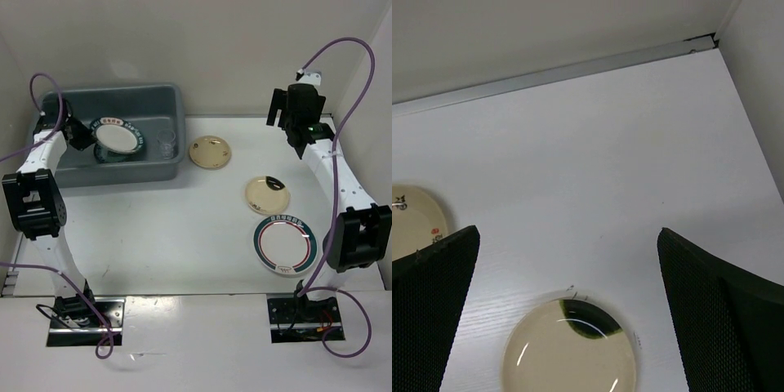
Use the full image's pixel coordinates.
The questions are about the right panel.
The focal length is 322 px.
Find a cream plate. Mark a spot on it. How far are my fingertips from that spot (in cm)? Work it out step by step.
Where the fingertips would meet: pixel (567, 234), depth ≈ 14.9 cm
Cream plate: pixel (568, 355), depth ≈ 36.8 cm
Ahead = object depth − fingertip depth = 36.8 − 14.9 = 21.9 cm
Right of the fingertips ≈ -0.7 cm
Down from the fingertips ≈ 16.8 cm
Straight-line distance = √(ahead² + right² + down²) = √(21.9² + (-0.7)² + 16.8²) = 27.6 cm
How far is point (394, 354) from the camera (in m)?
0.083
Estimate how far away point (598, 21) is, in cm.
41.7
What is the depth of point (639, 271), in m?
0.396
